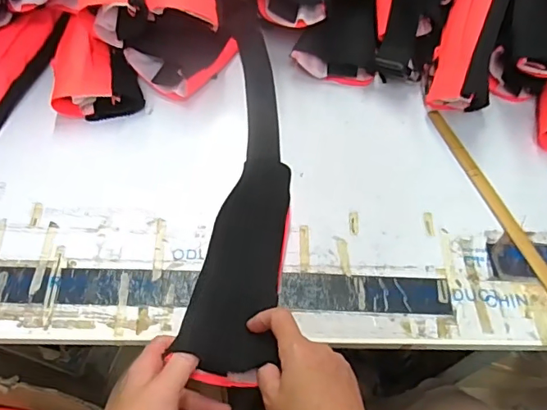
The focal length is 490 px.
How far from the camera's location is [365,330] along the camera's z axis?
0.476 metres

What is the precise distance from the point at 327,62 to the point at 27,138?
1.237 ft

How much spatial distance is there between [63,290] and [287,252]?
0.230 meters

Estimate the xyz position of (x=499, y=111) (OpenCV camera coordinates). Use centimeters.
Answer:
(27.9, -11.5, 63.2)

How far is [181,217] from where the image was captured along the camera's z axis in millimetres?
532

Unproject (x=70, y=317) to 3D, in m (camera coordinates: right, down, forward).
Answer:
(-0.198, 0.110, 0.459)

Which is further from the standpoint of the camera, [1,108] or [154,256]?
[1,108]

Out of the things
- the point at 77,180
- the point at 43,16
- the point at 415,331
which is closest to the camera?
the point at 415,331

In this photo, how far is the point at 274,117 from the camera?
60.1cm

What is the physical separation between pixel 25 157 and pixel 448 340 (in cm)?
50.1

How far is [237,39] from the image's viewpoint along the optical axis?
643mm

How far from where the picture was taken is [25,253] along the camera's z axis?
49.2cm

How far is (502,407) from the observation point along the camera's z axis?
1.006m

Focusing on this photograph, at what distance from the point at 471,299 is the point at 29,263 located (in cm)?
44.9

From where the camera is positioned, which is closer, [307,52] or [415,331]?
[415,331]

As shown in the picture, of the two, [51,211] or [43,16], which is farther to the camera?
[43,16]

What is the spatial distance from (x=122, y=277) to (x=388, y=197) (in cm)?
29.9

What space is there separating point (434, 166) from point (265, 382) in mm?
322

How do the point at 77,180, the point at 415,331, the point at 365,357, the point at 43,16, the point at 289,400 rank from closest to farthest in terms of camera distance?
1. the point at 289,400
2. the point at 415,331
3. the point at 77,180
4. the point at 43,16
5. the point at 365,357

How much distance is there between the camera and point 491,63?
0.606 meters

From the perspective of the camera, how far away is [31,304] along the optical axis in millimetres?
463

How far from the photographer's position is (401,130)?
0.602 m

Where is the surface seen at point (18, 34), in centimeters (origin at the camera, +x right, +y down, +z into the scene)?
(-31.0, -20.6, 58.7)
